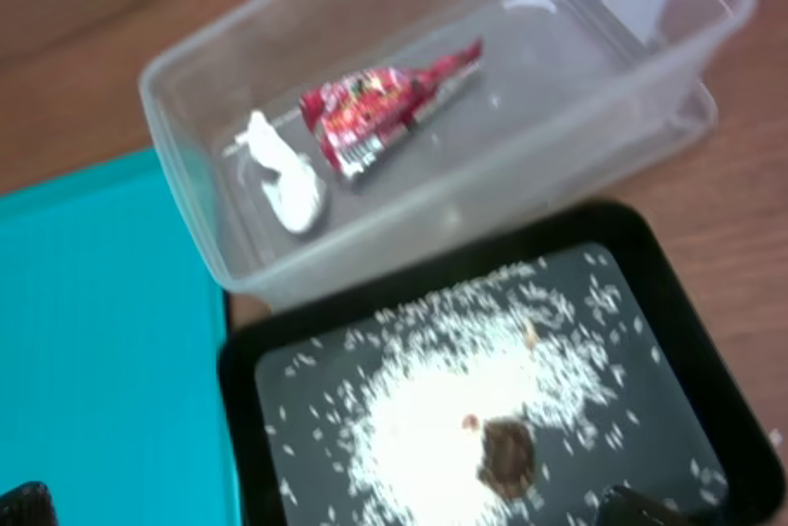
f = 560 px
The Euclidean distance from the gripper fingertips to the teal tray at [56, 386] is 0.398 m.
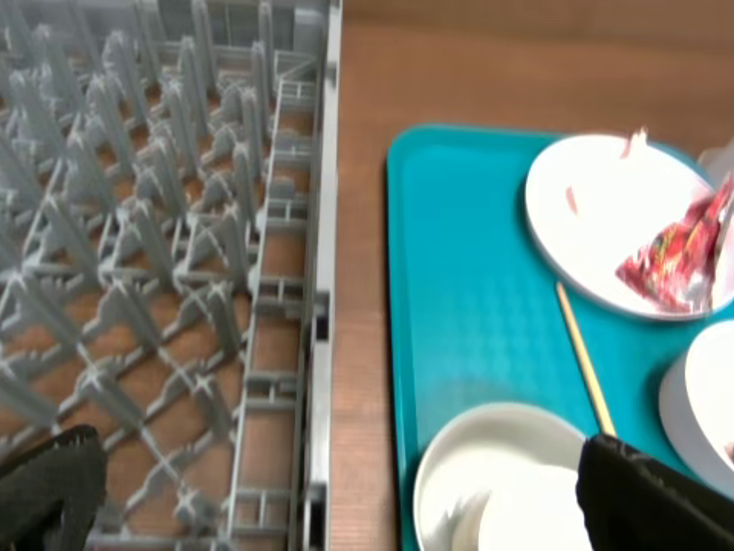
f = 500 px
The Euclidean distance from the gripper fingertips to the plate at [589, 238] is 0.388 m.
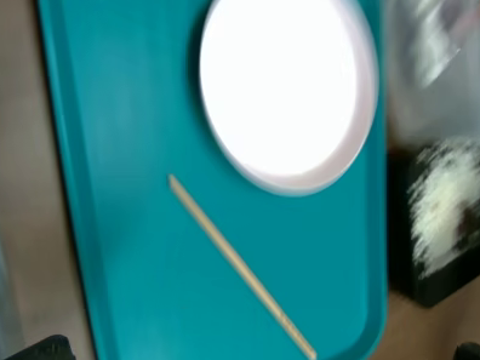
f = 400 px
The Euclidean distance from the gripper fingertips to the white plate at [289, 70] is 0.294 m.
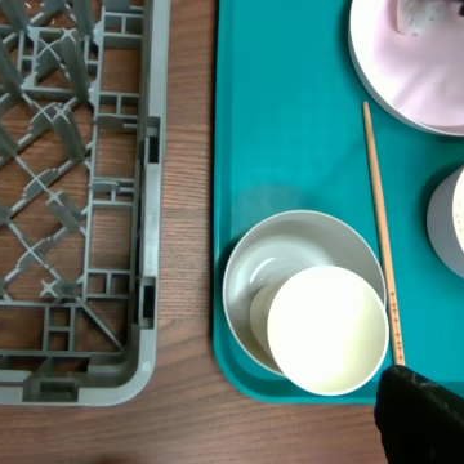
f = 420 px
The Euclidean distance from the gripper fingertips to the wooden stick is 0.311 m.
